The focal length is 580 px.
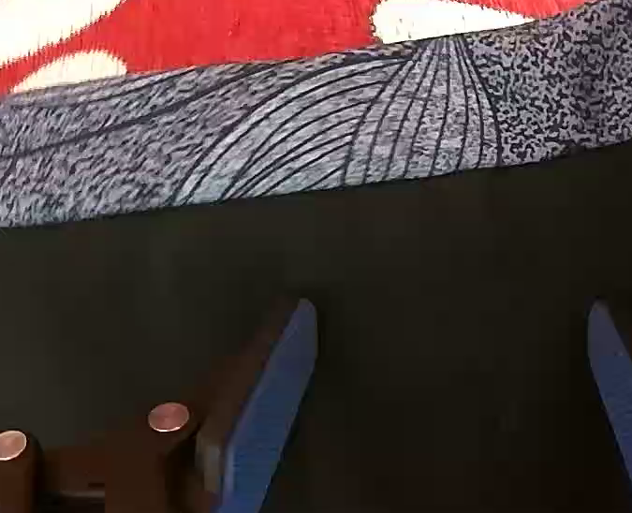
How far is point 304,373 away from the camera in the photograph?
117 millimetres

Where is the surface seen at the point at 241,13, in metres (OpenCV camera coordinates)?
(-0.024, -0.069, 0.157)

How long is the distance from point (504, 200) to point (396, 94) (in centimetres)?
3.7

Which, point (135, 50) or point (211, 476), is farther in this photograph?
point (135, 50)

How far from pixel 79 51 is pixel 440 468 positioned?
5.91 inches

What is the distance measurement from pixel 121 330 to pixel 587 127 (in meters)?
0.127

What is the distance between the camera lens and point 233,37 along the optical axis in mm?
156

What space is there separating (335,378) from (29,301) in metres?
0.082

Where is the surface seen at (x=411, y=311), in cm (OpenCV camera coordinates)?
(2.1, 1.2, 12.9)

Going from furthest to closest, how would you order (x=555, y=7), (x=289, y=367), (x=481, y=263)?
1. (x=555, y=7)
2. (x=481, y=263)
3. (x=289, y=367)

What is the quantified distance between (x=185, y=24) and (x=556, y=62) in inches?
4.19

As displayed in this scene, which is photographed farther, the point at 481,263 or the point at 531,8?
the point at 531,8

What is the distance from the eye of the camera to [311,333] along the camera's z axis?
0.397 feet

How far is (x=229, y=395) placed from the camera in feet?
0.301

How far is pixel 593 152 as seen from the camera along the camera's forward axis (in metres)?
0.132

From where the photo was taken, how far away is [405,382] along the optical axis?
12.4 centimetres

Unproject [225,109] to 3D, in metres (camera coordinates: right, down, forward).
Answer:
(-0.023, -0.035, 0.138)

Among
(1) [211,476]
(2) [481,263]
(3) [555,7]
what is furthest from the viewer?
(3) [555,7]

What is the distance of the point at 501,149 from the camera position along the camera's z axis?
13.6 cm

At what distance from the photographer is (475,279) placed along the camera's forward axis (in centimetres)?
12.9

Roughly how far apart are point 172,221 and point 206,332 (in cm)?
2.8

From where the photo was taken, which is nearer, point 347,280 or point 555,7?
point 347,280

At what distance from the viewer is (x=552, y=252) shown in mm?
129
